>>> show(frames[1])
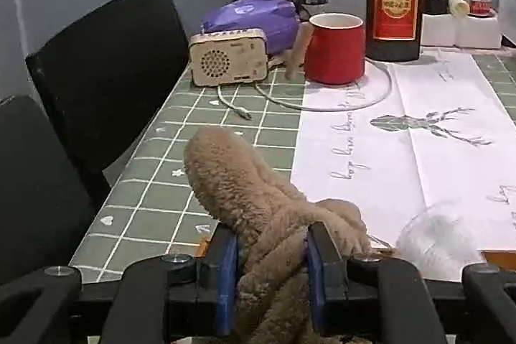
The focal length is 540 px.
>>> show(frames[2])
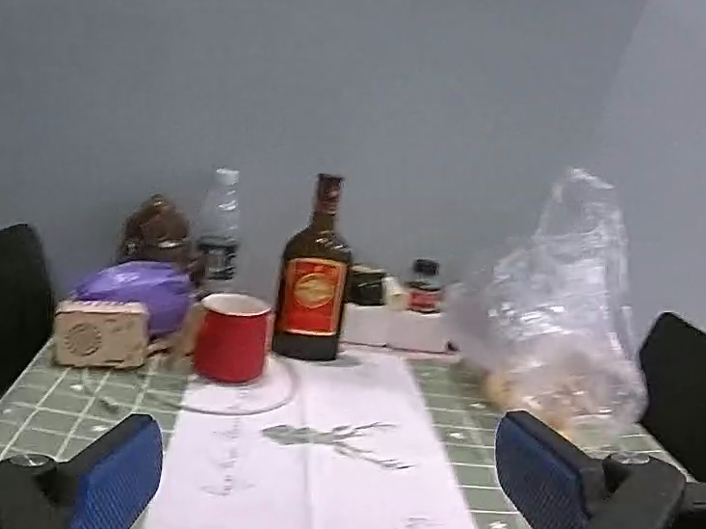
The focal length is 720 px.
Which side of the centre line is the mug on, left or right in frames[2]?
Left.
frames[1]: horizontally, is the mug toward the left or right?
Right.
